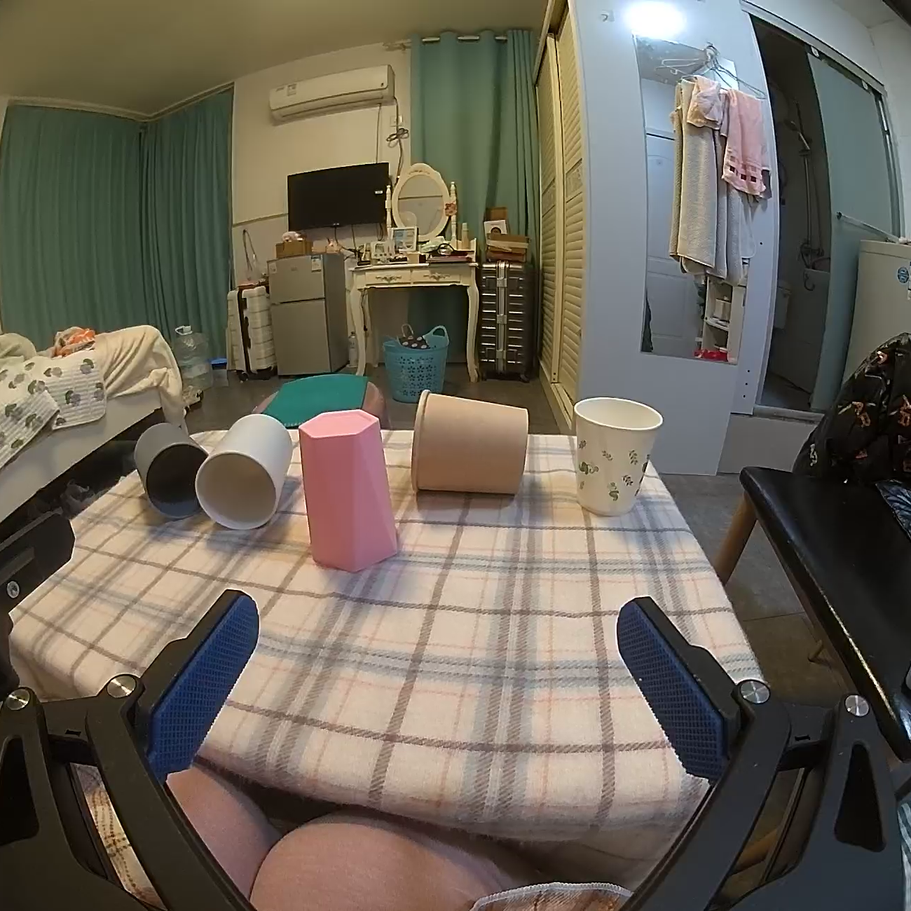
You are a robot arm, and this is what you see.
- Taking x as the pixel column, increasing rightward, which object would argmin over x return: the pink hexagonal cup @ (352, 532) or the paper cup @ (617, 432)?
= the pink hexagonal cup
- If the paper cup @ (617, 432) and the tan cup @ (469, 447) traded places, would the tan cup @ (469, 447) end up to the right or left of the paper cup @ (617, 432)?
= right
